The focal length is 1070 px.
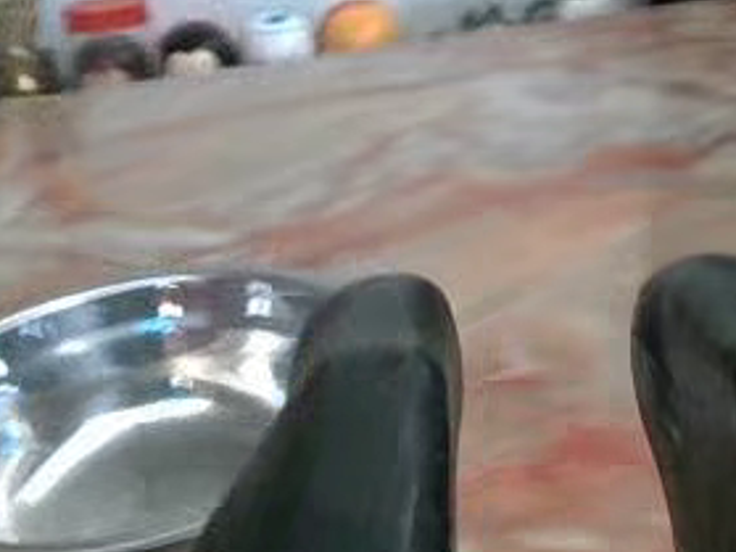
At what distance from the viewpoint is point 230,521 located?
0.069m

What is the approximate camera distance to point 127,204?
1.831 feet

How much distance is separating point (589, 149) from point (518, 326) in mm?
210

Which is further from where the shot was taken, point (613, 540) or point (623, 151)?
point (623, 151)

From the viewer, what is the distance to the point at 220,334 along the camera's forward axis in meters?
0.319

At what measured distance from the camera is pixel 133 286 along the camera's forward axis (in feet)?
1.077

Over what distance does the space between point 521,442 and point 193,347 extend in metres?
0.102

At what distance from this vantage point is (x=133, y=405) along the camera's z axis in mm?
314

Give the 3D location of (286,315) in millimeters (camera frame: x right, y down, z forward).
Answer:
(-24, 12, 310)

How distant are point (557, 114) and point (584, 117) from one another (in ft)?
0.059

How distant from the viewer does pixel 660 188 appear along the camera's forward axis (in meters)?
0.494

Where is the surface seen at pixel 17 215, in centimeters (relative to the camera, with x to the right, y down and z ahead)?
(-18.4, -3.1, 56.6)

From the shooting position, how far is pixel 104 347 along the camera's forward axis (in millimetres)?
324

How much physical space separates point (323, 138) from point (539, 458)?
36.6 cm

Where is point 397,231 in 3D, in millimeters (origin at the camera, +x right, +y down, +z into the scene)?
(13, -19, 480)

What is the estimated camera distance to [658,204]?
47.7cm

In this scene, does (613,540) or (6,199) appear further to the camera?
(6,199)

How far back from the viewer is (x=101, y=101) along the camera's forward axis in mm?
780

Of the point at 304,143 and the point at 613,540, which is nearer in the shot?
the point at 613,540

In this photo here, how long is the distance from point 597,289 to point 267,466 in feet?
1.127
